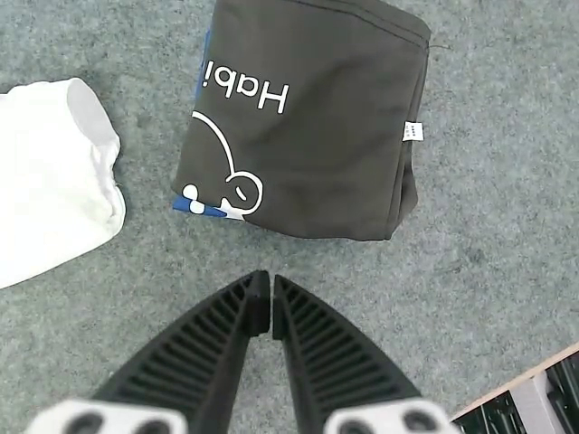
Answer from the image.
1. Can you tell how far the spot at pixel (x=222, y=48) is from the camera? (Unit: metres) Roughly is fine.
0.26m or so.
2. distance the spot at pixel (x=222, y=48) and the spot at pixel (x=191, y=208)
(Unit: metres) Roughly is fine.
That's roughly 0.11m.
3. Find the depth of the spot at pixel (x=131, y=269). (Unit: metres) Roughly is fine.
Close to 0.28m.
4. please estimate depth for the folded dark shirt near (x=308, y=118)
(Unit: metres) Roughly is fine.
0.26m or so.
